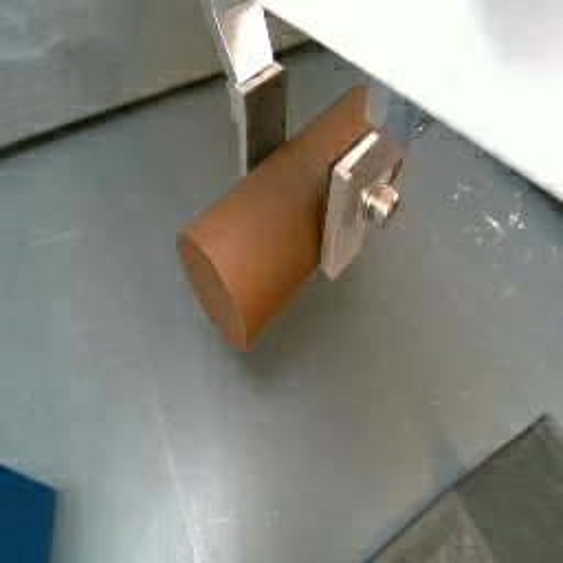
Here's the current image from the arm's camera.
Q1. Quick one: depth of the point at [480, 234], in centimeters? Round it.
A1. 21 centimeters or so.

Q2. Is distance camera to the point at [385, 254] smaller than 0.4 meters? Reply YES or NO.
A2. YES.

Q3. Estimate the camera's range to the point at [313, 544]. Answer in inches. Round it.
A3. The depth is 5 inches.

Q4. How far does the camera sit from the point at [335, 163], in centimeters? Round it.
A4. Roughly 11 centimeters.

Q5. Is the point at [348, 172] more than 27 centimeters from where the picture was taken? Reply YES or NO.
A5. NO.

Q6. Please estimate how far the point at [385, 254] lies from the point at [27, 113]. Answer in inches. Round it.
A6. It comes to 9 inches.

